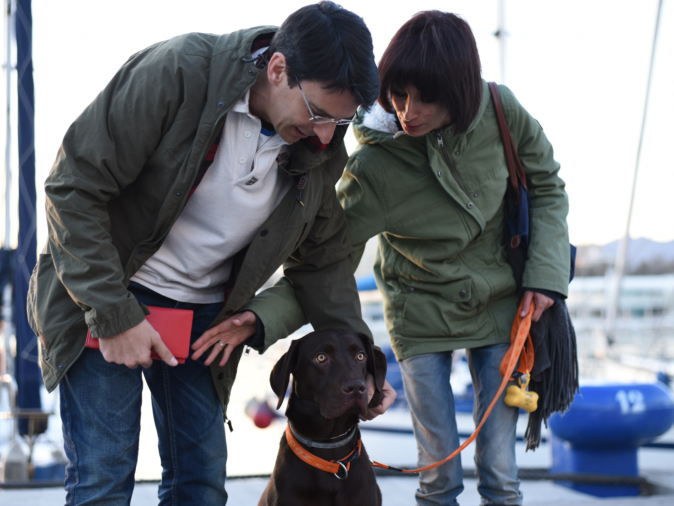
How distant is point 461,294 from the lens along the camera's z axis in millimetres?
2199

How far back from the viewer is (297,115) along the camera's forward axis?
5.23 feet

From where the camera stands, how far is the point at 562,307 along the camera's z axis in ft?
7.37

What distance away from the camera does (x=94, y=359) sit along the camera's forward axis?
1.63 m

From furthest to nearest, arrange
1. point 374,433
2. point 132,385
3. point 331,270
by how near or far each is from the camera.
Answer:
point 374,433 → point 331,270 → point 132,385

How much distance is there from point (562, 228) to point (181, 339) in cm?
142

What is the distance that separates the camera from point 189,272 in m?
1.79

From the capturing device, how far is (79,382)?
1.62m

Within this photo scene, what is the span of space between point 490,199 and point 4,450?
18.2 ft

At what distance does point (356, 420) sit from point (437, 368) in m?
0.41

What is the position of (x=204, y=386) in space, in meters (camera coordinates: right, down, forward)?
(-0.43, 0.43, 1.92)

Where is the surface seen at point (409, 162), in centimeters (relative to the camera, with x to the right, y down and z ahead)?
(27, -34, 223)

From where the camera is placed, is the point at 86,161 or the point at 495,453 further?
the point at 495,453

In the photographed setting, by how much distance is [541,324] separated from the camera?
222 centimetres

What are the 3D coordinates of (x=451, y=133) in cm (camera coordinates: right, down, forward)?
(41, -43, 212)

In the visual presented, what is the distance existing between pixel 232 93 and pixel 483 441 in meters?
1.52

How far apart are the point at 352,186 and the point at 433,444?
3.33 ft

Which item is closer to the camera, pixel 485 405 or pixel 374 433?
pixel 485 405

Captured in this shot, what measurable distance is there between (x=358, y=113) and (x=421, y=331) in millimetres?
860

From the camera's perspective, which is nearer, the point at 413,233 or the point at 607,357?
the point at 413,233

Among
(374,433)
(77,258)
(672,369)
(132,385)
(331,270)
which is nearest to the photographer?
(77,258)

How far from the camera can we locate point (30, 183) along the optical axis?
6.03 m

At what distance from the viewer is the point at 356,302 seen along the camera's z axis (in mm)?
2193
